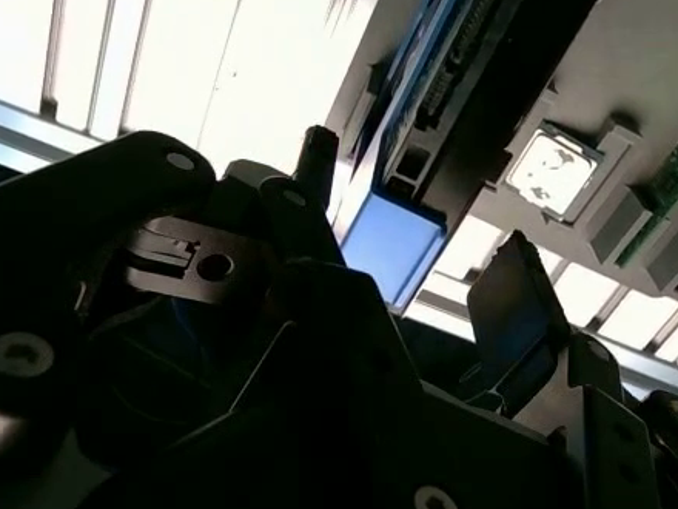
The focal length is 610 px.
Query: Estimate the camera's range to point x=247, y=30. Answer in centimeters. Just the number.
Result: 28.4
Query: How far apart are point x=292, y=0 and point x=419, y=3 in real space, point to point? Answer in centimeters. Just the number.
Result: 5.8
Query: I'm trying to tell which is farther from the camera, point x=563, y=338 or point x=569, y=179.
Result: point x=569, y=179
Query: What is the distance between the camera and point x=267, y=73? Answer in centimeters. Just the number.
Result: 29.4
Query: What's the distance between point x=247, y=30 and point x=563, y=338? Answer in centimeters. Just the number.
Result: 22.1
Query: Quick check: how far is point x=540, y=121 from point x=569, y=179? Answer in centimeters. Just the number.
Result: 3.2
Query: Depth to point x=419, y=3, please. Answer in centimeters. Just the number.
Result: 26.1
